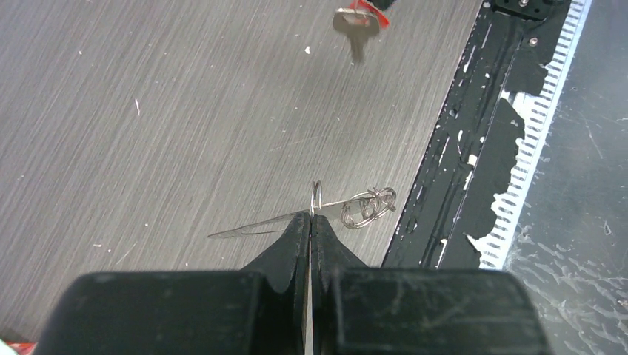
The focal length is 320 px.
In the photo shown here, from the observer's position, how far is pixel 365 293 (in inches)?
1.29

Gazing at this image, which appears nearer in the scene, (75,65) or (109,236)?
(109,236)

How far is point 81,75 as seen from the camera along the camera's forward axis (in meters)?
0.441

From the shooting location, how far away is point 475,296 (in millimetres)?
32

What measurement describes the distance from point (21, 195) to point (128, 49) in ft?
0.787

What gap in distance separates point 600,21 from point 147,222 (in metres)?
0.636

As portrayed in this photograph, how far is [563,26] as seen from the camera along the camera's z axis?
1.351 ft

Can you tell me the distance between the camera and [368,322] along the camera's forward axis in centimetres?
3.1

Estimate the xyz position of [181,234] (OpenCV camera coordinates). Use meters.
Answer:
(-0.165, 0.068, 0.396)

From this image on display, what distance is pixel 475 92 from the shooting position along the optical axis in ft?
1.327

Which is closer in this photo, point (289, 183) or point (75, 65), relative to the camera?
point (289, 183)

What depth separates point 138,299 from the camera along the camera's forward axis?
0.032 m

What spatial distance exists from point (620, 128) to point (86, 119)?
2.243 feet

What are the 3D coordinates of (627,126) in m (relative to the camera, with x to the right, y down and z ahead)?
(0.382, -0.065, 0.386)

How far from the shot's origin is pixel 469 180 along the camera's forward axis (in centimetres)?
38.6

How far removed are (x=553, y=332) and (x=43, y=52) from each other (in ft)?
2.451

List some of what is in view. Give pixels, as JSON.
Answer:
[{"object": "keyring", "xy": [367, 206]}]
